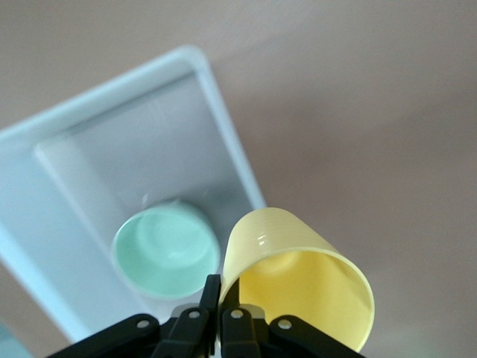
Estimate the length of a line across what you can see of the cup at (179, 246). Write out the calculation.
True span ~ 12.2 cm
Opposite edges: (120, 272), (213, 232)
Span in the image = sqrt((213 - 120)**2 + (272 - 232)**2) = 101 px
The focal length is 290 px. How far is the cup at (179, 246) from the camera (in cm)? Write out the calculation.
Depth = focal length * true span / span in the image = 290 * 12.2 / 101 = 35.0 cm
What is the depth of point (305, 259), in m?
0.213
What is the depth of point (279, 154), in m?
0.339
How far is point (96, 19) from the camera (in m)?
0.285
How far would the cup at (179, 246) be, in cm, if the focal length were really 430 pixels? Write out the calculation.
Depth = focal length * true span / span in the image = 430 * 12.2 / 101 = 51.9 cm
